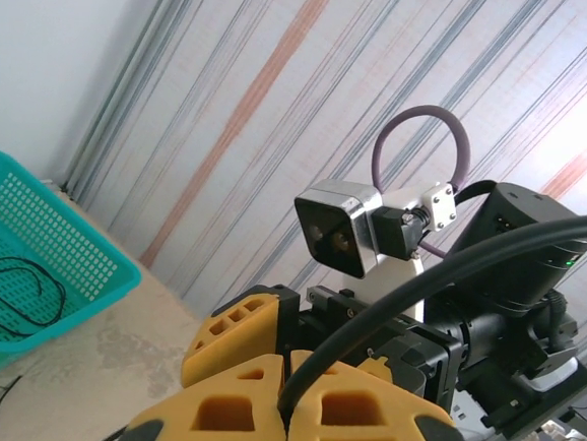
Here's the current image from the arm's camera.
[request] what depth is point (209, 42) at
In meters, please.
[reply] Approx. 0.78 meters
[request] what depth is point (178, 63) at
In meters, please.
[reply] Approx. 0.80 meters
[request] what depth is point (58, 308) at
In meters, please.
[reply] Approx. 0.61 meters
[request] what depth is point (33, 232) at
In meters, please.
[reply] Approx. 0.66 meters
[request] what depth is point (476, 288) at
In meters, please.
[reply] Approx. 0.23 meters
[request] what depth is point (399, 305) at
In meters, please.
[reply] Approx. 0.07 meters
